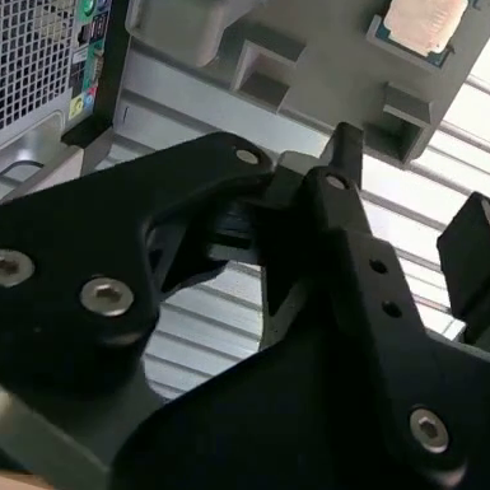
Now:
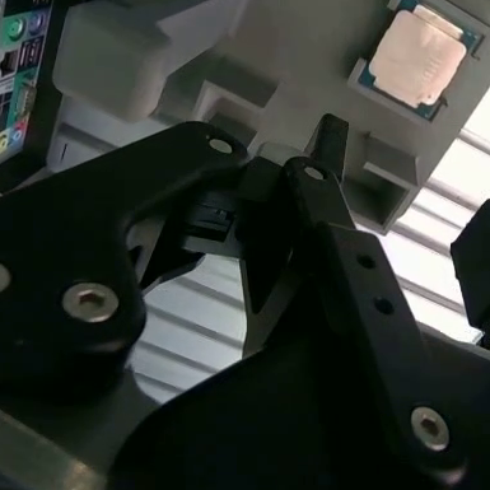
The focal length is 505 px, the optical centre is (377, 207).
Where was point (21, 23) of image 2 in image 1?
[92, 0]
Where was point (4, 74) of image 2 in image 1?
[80, 45]
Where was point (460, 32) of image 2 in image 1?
out of view
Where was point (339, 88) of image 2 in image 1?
[358, 42]
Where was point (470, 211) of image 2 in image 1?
[480, 151]
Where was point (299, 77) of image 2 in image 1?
[324, 35]
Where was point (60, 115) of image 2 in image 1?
[122, 81]
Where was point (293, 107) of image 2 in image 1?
[319, 63]
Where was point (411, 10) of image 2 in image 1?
out of view
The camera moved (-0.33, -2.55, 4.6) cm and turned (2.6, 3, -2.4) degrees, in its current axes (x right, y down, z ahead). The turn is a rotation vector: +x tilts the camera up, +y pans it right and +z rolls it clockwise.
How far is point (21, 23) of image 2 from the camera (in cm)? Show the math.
Same point in image 1: (92, 0)
Lens distortion: too large to triangulate
Depth: about 24.6 cm
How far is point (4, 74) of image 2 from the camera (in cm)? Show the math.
Same point in image 1: (80, 45)
Lens distortion: too large to triangulate
Depth: about 25.2 cm
